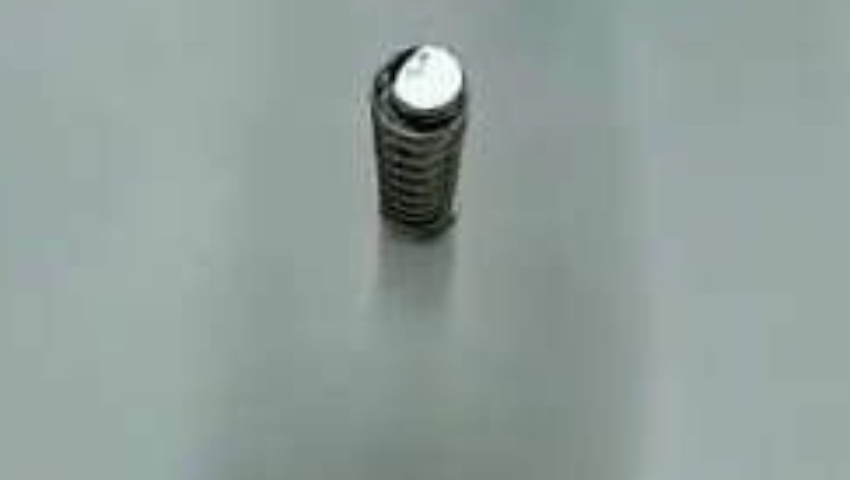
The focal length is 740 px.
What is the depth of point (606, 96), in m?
0.17
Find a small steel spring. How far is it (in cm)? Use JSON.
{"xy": [425, 103], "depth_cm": 10.7}
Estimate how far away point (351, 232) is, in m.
0.16
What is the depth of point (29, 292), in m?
0.16
